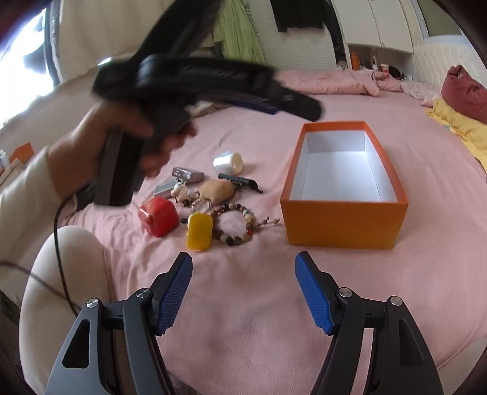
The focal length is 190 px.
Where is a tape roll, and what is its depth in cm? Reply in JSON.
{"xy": [228, 163], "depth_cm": 33.8}
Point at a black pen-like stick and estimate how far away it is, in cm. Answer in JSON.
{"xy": [240, 181], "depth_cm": 29.9}
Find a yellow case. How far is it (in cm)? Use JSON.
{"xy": [200, 232], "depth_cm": 22.7}
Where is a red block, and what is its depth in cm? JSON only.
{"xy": [158, 220], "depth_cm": 26.0}
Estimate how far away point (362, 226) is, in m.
0.154
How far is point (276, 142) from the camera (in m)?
0.441
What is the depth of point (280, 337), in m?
0.131
